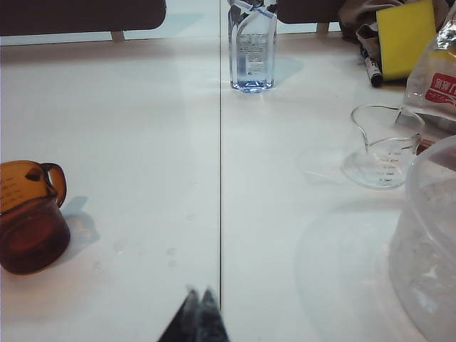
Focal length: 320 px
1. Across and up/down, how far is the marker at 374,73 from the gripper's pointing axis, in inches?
right: 7.8 inches, down: 1.5 inches
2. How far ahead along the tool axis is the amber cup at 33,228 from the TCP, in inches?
4.0 inches
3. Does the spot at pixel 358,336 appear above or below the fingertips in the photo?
below
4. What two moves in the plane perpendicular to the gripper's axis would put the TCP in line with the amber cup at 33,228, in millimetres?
left: 127 millimetres, down: 67 millimetres
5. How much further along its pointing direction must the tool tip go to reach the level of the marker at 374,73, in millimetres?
396 millimetres
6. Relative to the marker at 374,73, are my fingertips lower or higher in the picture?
lower
